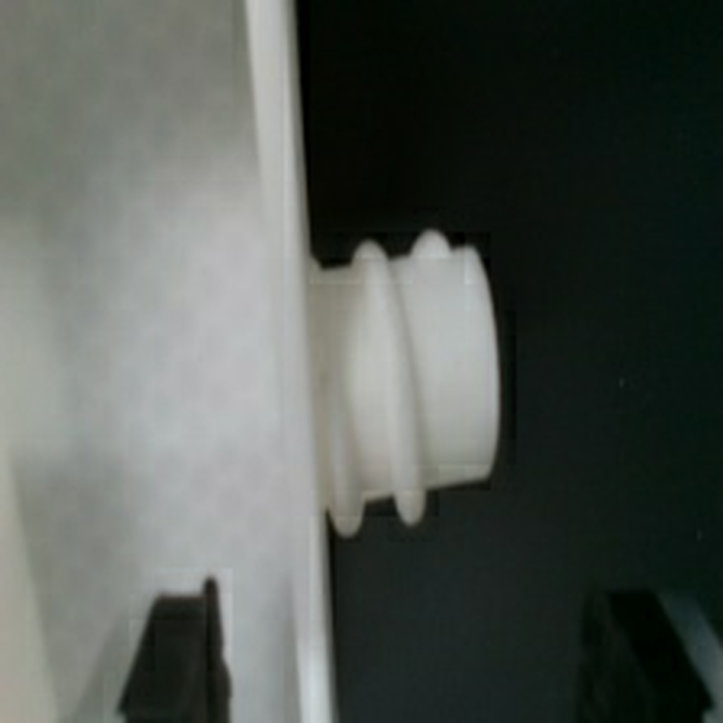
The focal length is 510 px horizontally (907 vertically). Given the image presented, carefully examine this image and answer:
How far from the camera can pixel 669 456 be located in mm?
122

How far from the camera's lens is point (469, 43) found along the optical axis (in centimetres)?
9.9

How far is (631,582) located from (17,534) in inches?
5.54

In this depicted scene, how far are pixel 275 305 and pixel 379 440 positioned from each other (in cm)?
2.0

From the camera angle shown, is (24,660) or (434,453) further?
(24,660)

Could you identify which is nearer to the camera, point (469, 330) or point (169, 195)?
point (469, 330)

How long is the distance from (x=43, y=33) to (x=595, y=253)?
0.110 m

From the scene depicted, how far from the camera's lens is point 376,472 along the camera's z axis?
0.074 metres

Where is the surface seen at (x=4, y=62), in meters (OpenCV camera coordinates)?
(-0.064, -0.029, 0.090)

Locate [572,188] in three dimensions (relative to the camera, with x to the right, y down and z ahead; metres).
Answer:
(0.043, -0.020, 0.107)

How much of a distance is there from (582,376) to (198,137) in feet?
0.284

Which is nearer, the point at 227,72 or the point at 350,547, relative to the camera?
the point at 227,72

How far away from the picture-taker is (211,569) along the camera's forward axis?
0.372ft

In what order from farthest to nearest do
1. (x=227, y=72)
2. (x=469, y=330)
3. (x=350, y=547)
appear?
(x=350, y=547) → (x=227, y=72) → (x=469, y=330)

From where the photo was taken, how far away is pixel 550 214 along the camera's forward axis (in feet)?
0.352

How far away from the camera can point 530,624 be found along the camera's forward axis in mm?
126

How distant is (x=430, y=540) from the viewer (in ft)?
0.391

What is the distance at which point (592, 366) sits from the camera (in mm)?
115

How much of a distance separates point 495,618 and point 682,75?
7.9 centimetres

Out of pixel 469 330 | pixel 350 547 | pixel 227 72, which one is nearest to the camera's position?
pixel 469 330

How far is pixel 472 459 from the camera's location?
7.6 cm

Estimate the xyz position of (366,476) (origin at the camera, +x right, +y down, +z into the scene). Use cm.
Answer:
(0.0, 1.0, 7.4)

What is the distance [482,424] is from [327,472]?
23 mm
